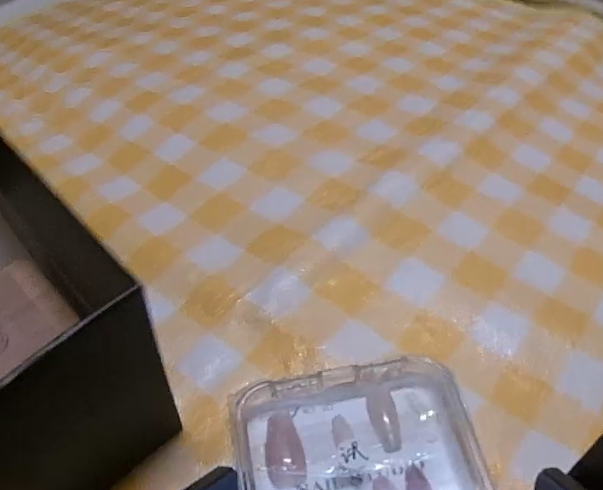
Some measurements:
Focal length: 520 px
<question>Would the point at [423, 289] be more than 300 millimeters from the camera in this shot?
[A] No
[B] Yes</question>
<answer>A</answer>
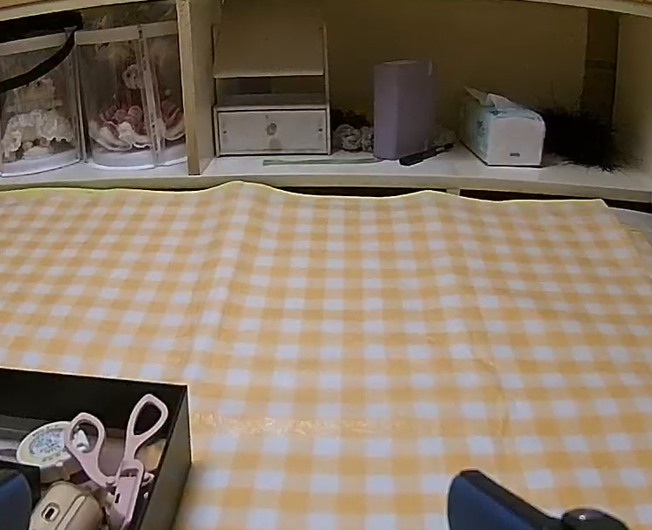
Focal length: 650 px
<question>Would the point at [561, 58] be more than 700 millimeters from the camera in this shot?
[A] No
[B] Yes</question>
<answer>B</answer>
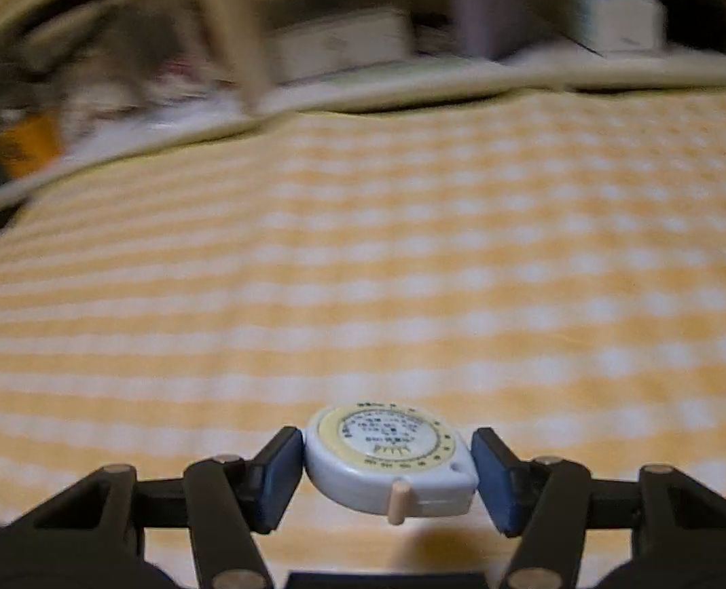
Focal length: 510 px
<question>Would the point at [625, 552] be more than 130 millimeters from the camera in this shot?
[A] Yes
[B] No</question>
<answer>A</answer>
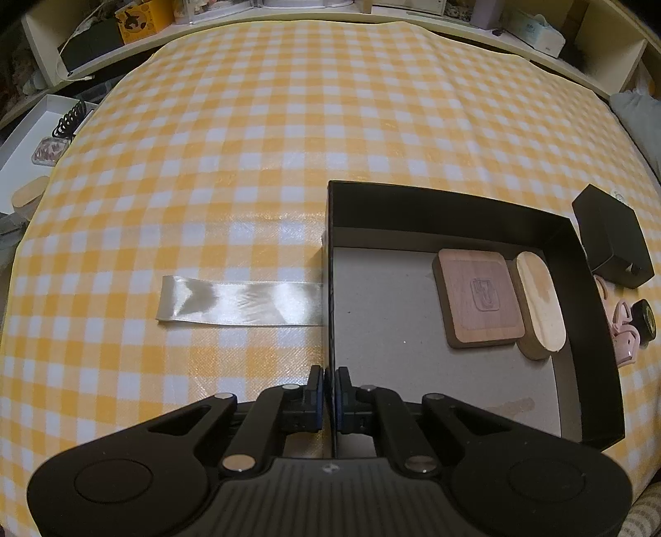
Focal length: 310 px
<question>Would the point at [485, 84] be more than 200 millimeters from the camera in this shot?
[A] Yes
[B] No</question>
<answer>A</answer>
